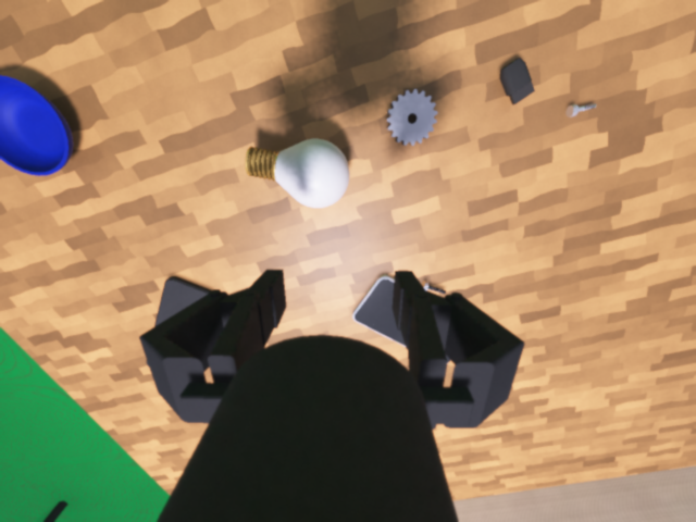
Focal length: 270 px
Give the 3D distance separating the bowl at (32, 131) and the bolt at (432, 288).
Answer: 42.8cm.
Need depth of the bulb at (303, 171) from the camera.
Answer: 21.5cm.
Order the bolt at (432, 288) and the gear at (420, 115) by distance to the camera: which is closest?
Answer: The gear.
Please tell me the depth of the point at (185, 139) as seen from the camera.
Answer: 25.9cm.
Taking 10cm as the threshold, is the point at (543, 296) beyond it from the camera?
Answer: Yep.
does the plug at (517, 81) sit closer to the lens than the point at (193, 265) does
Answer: Yep.
